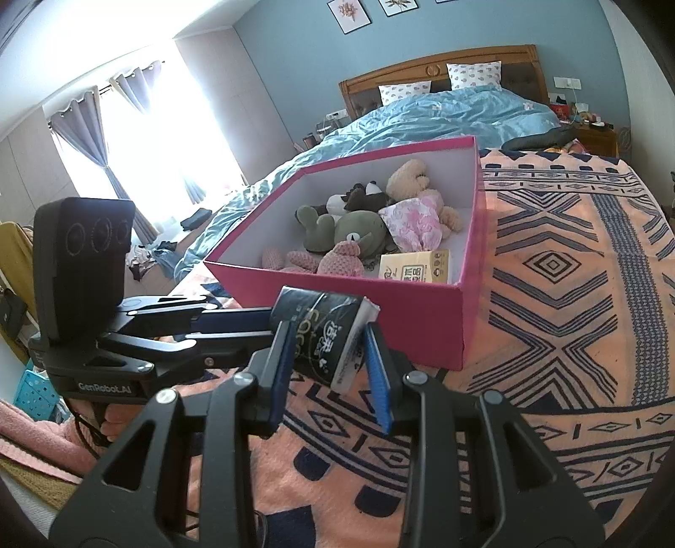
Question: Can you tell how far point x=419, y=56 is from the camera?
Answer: 1455 millimeters

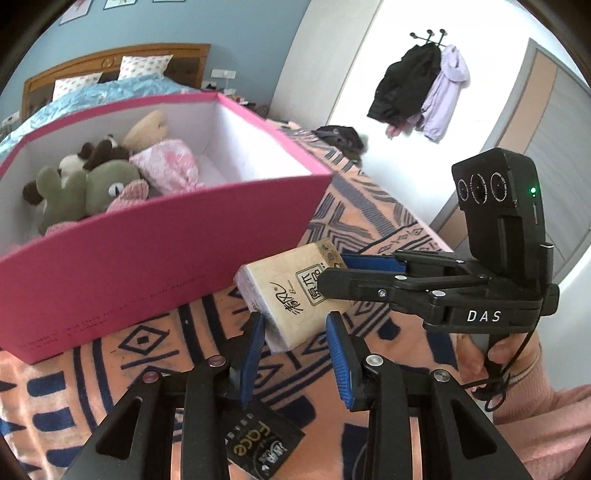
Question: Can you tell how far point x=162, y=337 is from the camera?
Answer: 140 millimeters

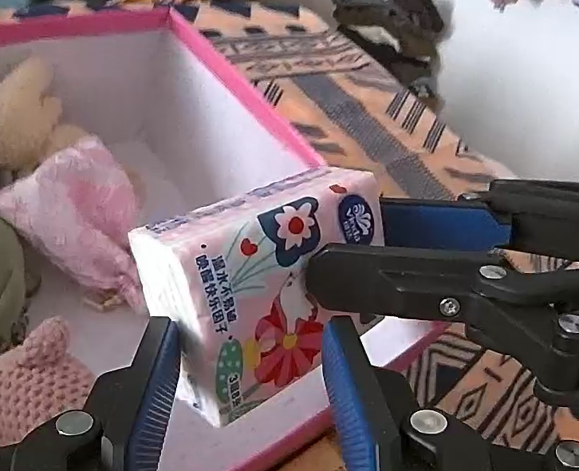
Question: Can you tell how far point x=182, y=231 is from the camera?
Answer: 111 millimeters

